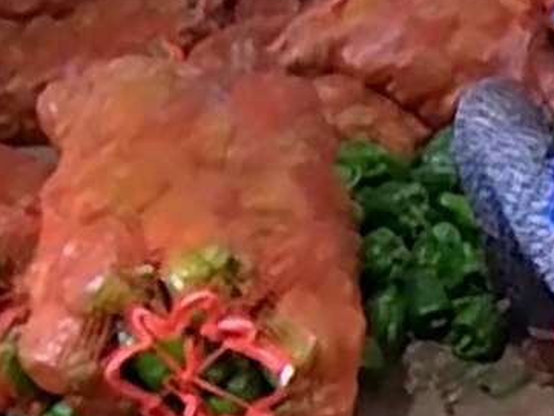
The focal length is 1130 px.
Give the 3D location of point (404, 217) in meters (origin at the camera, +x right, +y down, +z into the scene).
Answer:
(0.262, 0.019, 2.304)

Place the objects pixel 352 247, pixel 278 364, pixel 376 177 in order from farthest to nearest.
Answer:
pixel 376 177 > pixel 352 247 > pixel 278 364

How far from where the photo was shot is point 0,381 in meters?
2.009

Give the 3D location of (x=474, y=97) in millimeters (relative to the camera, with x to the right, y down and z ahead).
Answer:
(300, -168, 1698)

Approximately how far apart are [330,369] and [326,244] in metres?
0.184

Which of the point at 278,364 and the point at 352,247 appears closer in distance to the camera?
the point at 278,364

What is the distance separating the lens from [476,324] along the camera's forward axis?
6.694 ft

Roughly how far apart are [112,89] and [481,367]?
2.613 ft

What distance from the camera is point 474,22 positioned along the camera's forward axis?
8.099 feet

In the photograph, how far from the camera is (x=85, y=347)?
1.449m

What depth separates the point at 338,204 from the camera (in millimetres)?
1668

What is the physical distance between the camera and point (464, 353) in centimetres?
203.0

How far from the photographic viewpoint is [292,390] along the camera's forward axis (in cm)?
136.4

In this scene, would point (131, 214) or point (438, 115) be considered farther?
point (438, 115)

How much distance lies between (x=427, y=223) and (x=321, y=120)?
405 millimetres

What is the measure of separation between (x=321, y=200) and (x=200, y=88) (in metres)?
0.332

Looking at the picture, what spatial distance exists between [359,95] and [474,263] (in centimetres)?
57.1

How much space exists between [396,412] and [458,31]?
0.901 metres

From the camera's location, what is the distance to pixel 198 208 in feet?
4.906

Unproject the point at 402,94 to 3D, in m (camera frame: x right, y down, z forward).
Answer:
(0.272, -0.245, 2.433)

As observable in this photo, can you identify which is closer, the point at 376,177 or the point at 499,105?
the point at 499,105

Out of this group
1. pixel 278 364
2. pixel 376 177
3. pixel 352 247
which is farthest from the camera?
pixel 376 177

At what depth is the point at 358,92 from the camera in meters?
2.550
